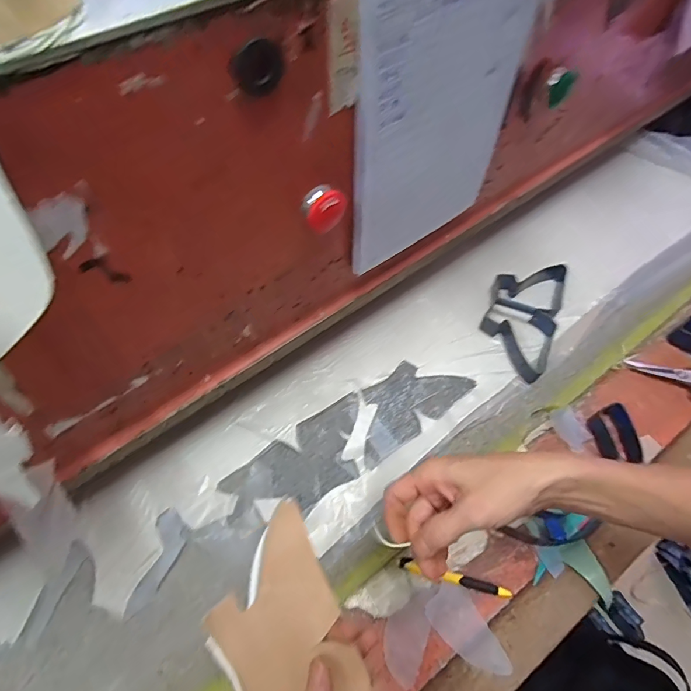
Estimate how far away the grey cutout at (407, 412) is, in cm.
56.8
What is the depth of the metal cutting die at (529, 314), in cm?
62.2
